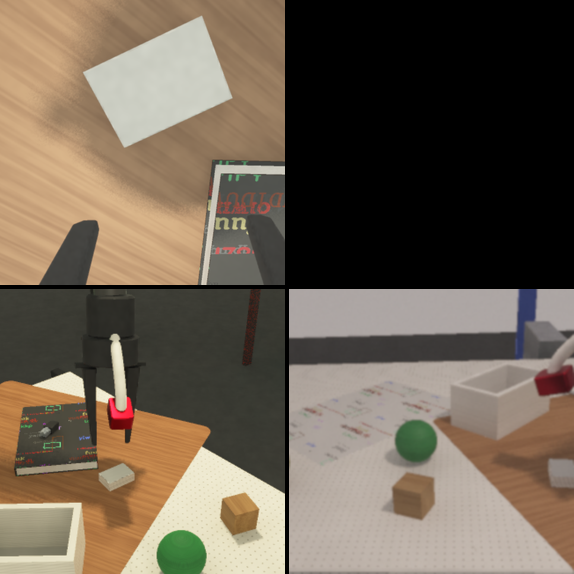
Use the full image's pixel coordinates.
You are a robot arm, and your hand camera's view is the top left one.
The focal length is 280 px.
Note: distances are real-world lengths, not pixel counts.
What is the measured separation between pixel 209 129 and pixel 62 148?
0.061 m

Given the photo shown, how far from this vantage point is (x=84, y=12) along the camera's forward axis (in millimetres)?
101

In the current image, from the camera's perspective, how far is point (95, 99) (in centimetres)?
11.1

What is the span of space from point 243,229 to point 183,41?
7.8 cm

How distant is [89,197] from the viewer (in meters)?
0.124

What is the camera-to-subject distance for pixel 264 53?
0.104 metres

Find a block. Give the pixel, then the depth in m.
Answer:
(159, 82), 0.094 m

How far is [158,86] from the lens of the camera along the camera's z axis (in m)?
0.094

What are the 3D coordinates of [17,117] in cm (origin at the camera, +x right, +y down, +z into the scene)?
(-4.8, -1.0, 11.3)

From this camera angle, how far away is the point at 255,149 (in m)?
0.117

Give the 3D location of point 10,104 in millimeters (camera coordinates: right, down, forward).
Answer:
(-50, -14, 112)

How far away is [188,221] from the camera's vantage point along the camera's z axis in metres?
0.128

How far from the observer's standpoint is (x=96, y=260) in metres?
0.135
